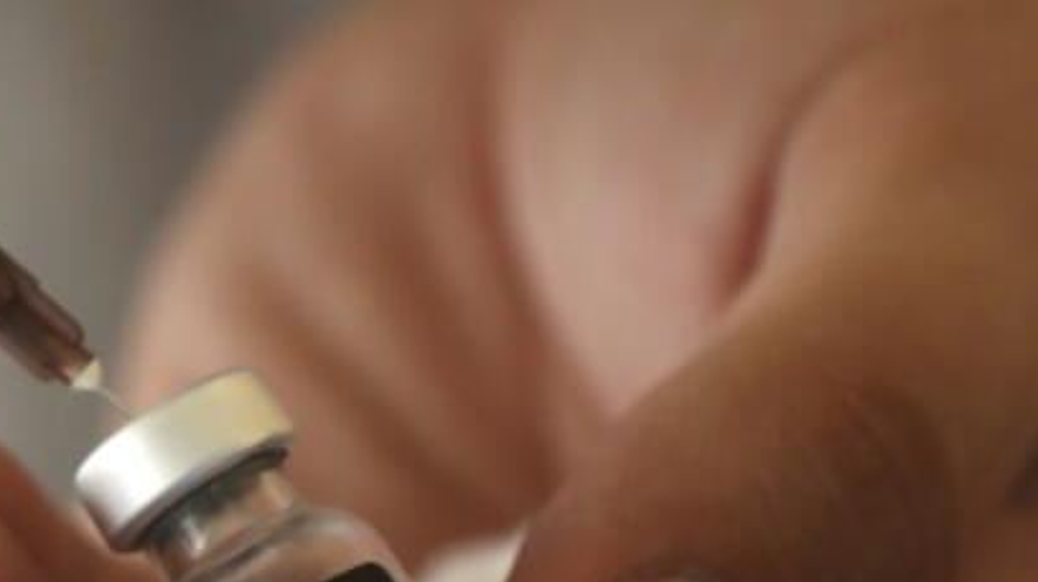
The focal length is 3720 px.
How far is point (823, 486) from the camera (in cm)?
23.1
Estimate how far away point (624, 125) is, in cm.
28.9
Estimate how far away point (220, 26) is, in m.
0.364
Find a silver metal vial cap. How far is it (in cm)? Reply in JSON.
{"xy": [179, 453], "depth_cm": 23.2}
